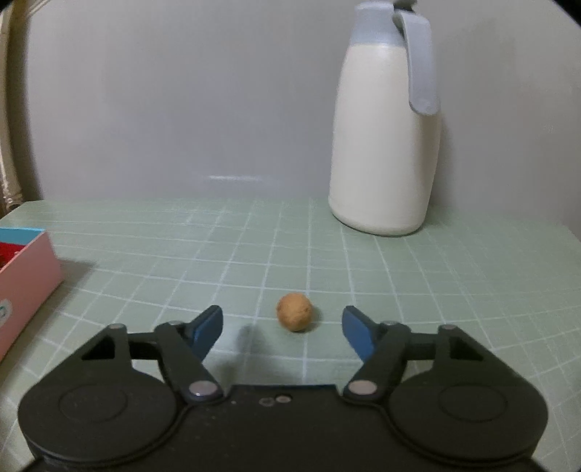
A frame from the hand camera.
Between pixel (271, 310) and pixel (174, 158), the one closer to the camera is pixel (271, 310).
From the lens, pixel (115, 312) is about 19 centimeters away.
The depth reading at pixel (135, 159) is 43 centimeters.
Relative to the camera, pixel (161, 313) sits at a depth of 19 centimeters.
